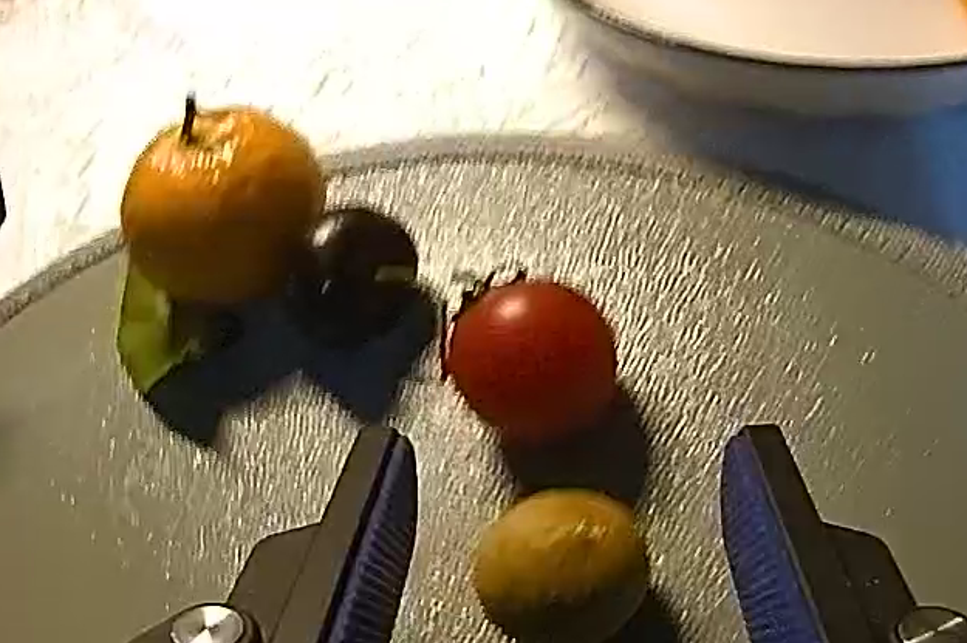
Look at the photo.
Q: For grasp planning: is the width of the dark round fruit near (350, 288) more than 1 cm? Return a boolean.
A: True
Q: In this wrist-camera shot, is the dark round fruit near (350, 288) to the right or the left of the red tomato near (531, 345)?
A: left
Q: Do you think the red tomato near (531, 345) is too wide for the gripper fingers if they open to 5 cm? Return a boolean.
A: False
